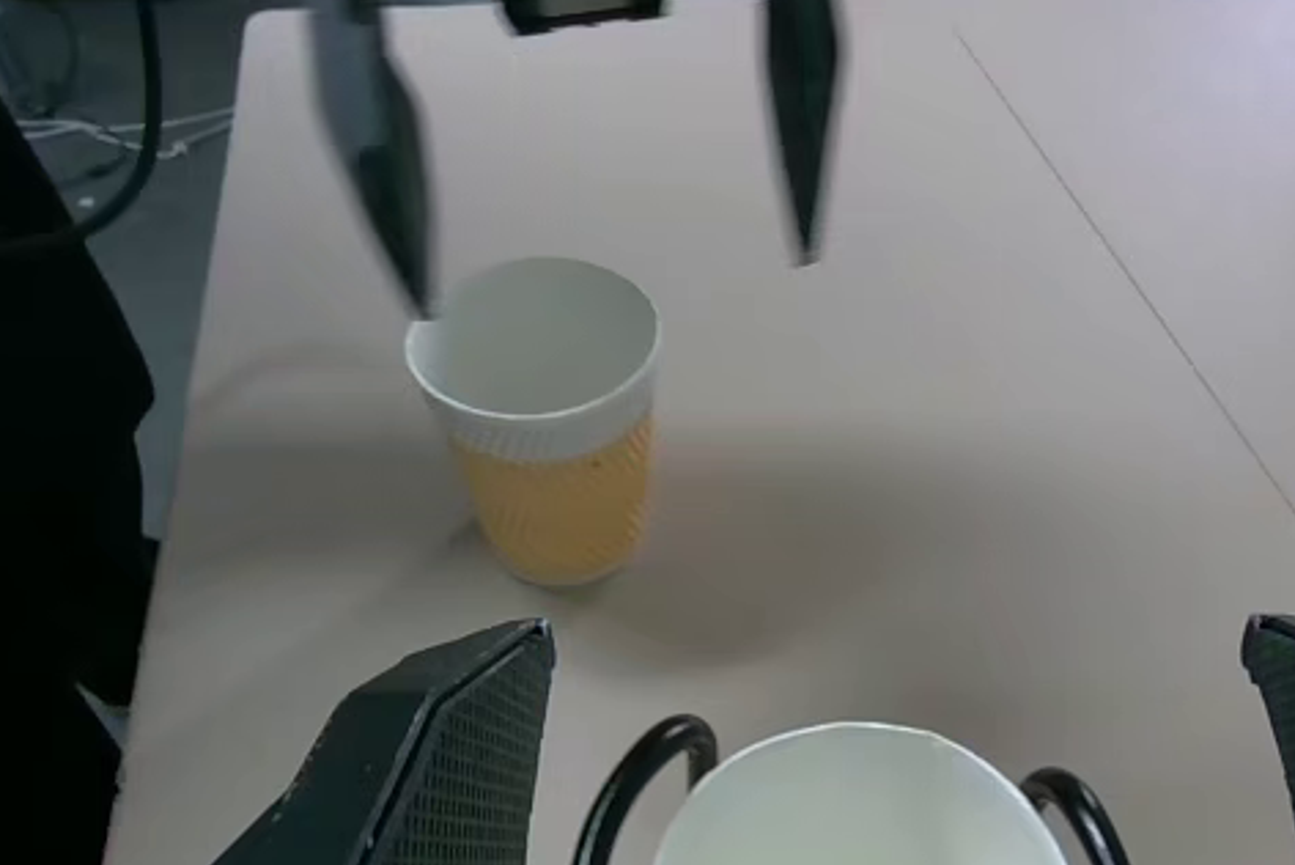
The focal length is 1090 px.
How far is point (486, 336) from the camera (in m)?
0.330
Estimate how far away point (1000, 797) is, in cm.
20.0
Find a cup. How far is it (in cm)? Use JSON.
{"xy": [533, 369], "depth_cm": 34.2}
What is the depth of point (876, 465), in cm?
39.8
